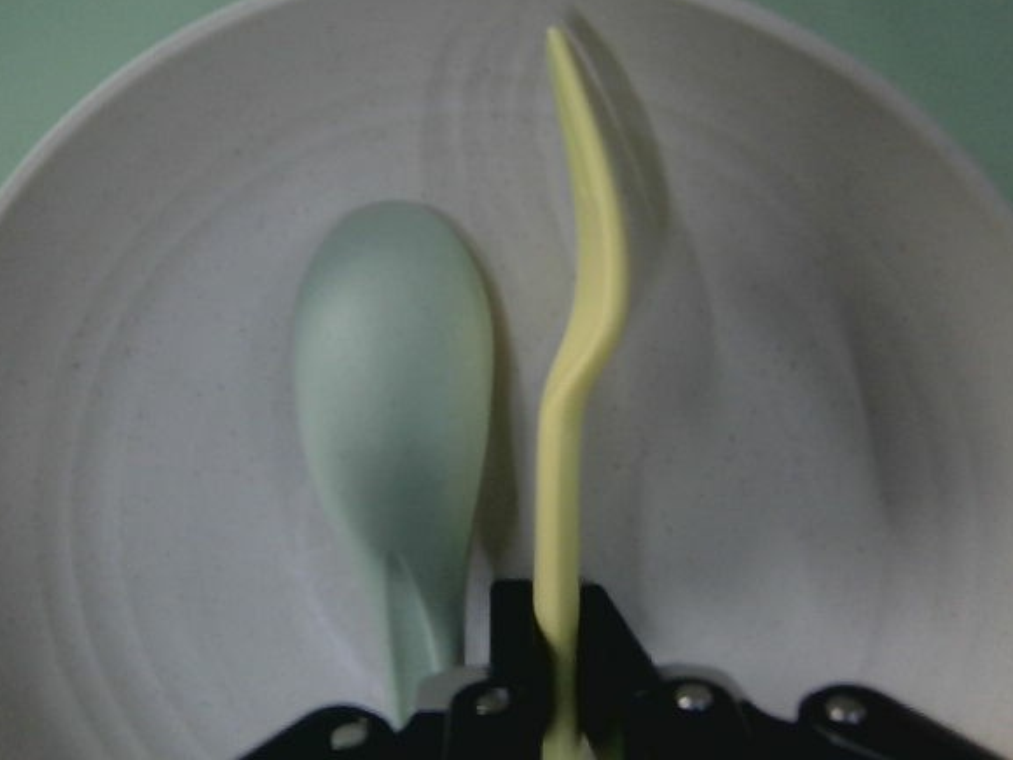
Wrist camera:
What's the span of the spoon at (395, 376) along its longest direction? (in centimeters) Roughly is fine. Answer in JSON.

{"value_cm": 10}

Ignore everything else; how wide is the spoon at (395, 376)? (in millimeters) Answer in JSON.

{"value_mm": 34}

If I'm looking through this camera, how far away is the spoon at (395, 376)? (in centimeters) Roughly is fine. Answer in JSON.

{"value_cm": 15}

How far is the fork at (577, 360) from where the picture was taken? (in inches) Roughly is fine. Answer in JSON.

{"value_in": 6}

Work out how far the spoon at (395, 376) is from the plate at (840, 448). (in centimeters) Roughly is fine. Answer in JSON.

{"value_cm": 8}

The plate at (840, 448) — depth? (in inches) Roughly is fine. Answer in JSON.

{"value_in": 6}

